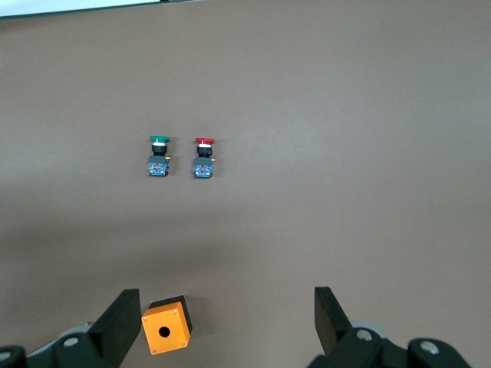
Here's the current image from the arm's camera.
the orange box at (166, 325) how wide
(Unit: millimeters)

84 millimeters

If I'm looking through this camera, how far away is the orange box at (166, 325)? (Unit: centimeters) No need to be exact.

56 centimeters

